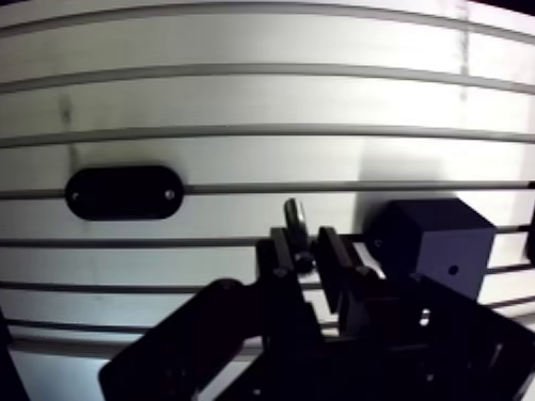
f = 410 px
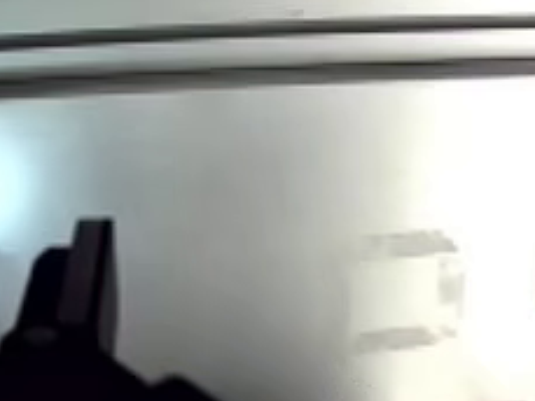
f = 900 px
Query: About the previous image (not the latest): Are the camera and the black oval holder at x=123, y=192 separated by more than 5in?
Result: yes
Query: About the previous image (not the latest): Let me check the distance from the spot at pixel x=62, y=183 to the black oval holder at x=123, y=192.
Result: 2.5in
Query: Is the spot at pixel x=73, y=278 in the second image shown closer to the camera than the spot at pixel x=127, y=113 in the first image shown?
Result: yes
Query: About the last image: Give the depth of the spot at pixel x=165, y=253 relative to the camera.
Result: 22.5in
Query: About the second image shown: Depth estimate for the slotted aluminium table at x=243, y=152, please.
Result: 21.3in
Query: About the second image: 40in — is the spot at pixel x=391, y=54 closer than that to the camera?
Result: yes
